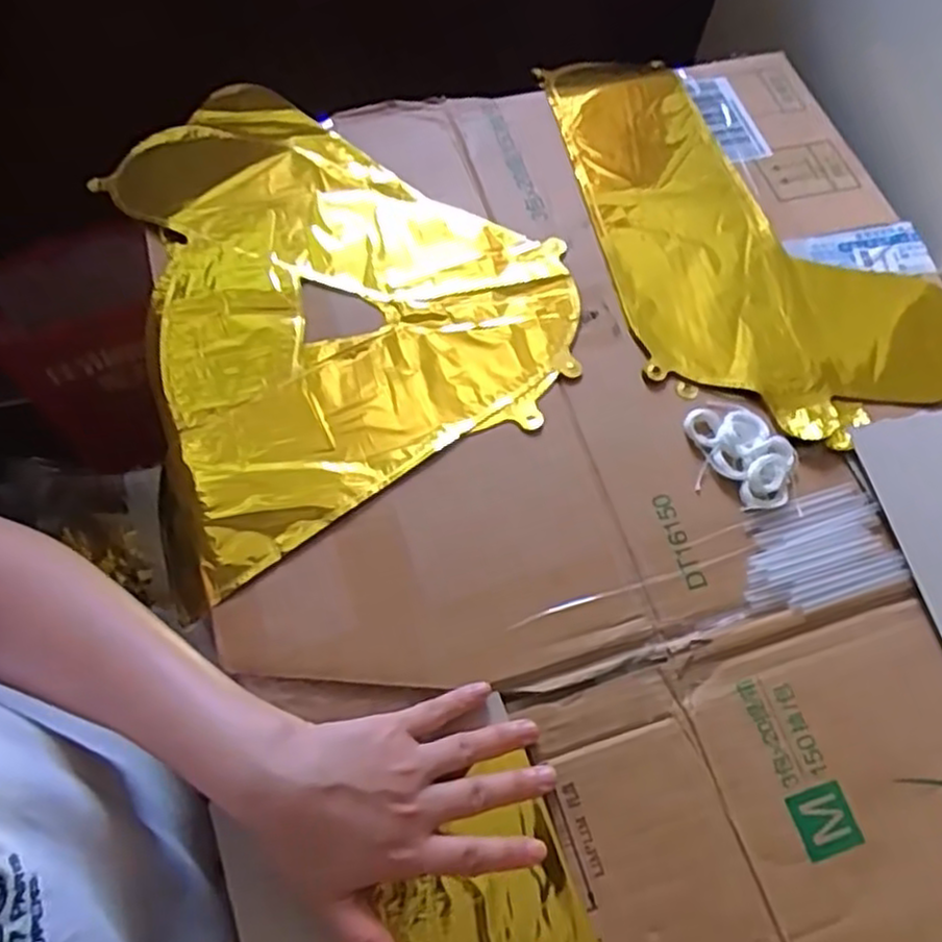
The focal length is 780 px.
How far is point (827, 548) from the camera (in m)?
0.481
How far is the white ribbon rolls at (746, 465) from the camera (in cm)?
50.6
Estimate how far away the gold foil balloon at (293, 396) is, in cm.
57.4
